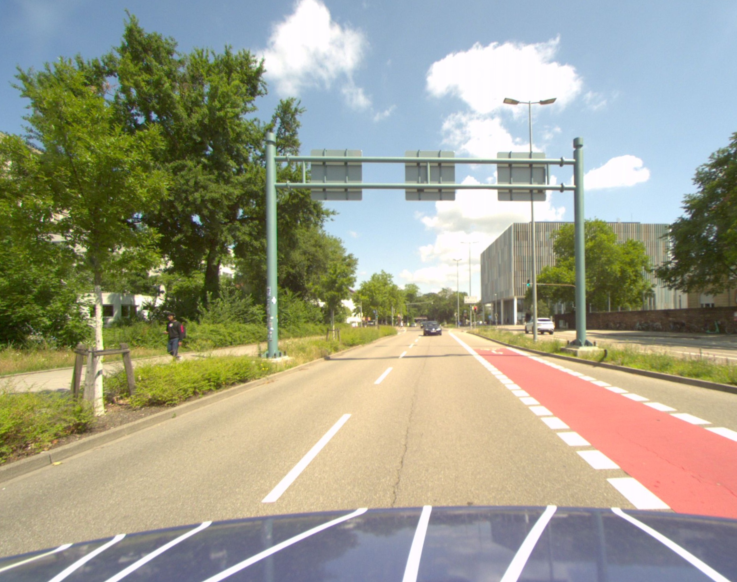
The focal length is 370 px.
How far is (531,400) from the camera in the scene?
21.6 ft

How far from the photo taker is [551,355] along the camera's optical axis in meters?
12.8

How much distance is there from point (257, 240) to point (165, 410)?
18.0 m

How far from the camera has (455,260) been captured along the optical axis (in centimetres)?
7642

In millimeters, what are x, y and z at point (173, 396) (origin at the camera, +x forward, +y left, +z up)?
(7270, 3478, -1965)

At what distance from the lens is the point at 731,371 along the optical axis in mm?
7216

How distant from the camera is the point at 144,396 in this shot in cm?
719

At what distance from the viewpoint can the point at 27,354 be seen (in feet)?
48.1

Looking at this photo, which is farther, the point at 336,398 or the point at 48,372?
the point at 48,372

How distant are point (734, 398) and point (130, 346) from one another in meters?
20.8

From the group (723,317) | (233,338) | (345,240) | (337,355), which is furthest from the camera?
(345,240)

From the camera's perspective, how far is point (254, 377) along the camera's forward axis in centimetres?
991

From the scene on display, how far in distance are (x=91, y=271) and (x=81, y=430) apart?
2.46 metres

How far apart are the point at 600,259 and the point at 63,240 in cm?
5310

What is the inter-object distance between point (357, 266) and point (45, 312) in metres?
29.2

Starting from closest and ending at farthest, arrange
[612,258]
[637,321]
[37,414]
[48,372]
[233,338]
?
[37,414] → [48,372] → [233,338] → [637,321] → [612,258]

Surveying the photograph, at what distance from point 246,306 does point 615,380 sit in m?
20.8

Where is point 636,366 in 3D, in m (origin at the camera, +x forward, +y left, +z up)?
(8.68, -7.19, -1.99)

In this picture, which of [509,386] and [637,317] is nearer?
[509,386]

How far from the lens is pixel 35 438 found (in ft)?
17.0

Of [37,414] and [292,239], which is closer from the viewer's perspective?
[37,414]

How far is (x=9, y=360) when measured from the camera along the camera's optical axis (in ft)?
40.5

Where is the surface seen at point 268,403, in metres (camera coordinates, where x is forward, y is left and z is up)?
(8.07, 2.04, -2.41)
